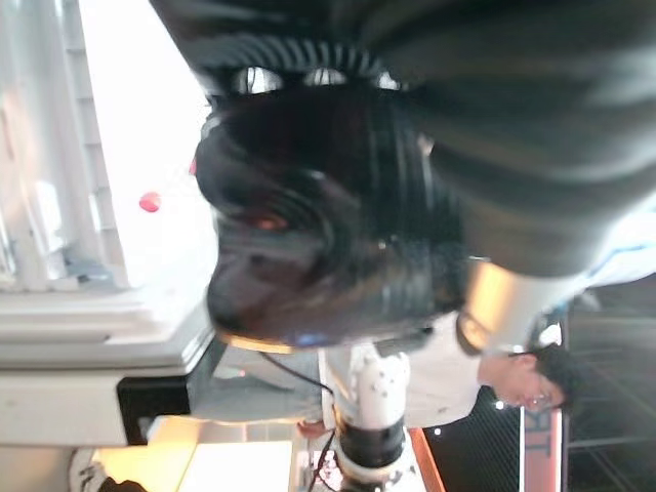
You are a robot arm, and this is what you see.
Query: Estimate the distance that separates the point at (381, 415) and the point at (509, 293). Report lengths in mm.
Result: 213
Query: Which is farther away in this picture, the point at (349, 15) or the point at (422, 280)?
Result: point at (422, 280)
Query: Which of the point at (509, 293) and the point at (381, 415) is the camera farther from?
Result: point at (381, 415)
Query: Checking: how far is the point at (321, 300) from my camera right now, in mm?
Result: 99
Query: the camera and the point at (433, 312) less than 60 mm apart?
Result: no
